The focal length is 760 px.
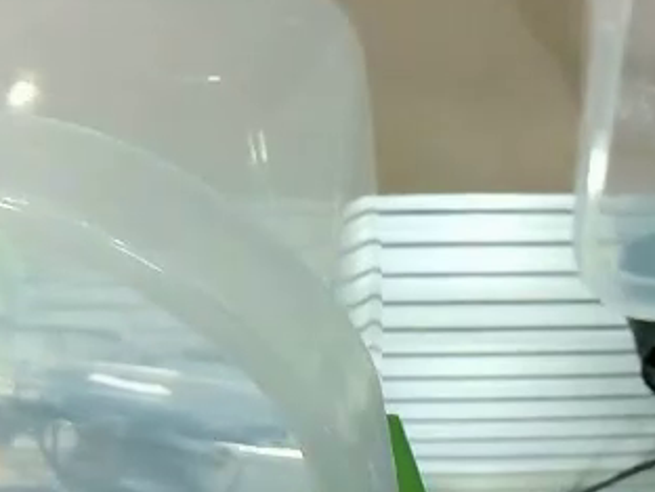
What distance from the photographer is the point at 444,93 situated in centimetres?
33.6

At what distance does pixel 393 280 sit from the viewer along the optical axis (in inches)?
23.85

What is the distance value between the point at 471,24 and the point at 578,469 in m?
0.582

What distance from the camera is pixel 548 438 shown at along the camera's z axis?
28.27 inches

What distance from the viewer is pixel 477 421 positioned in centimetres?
70.6

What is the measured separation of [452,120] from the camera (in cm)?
34.4

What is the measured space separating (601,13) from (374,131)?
0.381ft

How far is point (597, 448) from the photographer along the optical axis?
726 millimetres

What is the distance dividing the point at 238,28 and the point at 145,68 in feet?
0.157

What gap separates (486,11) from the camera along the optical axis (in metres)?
0.310

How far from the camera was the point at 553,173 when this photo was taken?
0.358m

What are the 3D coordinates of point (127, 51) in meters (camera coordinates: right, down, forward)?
(-0.091, -0.088, 0.331)

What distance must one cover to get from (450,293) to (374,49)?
320 mm

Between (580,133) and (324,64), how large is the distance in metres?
0.119

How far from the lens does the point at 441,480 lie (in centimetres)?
76.8

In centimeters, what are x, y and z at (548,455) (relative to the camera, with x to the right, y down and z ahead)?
(22.5, 21.1, 73.3)

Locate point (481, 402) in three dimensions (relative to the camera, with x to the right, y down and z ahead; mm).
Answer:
(143, 145, 689)
